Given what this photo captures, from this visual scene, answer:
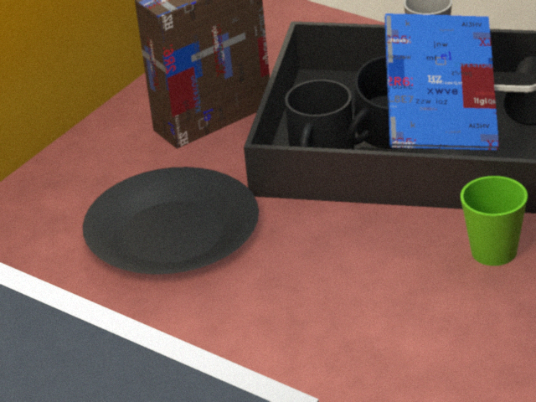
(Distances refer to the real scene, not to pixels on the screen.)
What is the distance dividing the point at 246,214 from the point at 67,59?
0.477 metres

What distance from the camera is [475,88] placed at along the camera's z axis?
7.197 feet

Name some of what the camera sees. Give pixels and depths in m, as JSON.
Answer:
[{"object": "book", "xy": [440, 82], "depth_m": 2.195}, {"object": "cup", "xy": [493, 218], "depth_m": 2.000}]

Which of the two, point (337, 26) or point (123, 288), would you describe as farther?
point (337, 26)

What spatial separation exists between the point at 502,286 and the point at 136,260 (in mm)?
436

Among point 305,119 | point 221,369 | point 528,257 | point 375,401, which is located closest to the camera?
point 221,369

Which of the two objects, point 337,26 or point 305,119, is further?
point 337,26

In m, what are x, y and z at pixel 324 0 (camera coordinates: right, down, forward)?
(0.126, -0.447, 3.928)

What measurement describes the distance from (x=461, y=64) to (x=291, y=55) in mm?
267

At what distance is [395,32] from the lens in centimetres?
222.9

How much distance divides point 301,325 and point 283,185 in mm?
246

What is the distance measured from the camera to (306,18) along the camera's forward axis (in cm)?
254.2

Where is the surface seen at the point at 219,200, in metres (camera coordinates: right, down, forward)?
(-0.060, -0.001, 2.187)

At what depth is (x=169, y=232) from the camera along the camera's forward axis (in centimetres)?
215.1

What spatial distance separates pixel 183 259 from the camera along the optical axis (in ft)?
6.911

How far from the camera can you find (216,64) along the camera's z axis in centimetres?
227.4

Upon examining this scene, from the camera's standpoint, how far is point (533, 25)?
377.1cm

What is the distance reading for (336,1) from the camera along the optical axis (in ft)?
12.865
